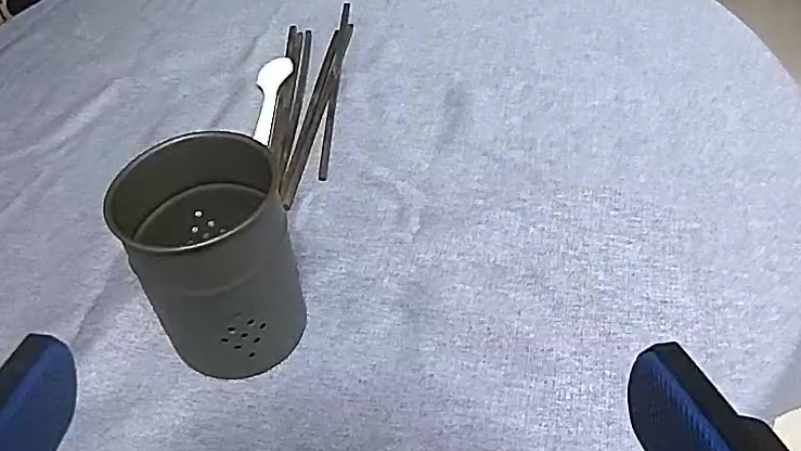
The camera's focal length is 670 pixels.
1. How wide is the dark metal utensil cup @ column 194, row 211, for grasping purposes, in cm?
7.0 centimetres
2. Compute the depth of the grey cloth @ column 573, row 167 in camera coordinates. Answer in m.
0.423 metres
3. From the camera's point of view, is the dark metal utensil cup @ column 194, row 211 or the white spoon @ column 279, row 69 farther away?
the white spoon
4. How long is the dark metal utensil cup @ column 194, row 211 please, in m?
0.123 metres
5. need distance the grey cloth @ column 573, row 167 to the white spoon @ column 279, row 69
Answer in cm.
25.9 centimetres
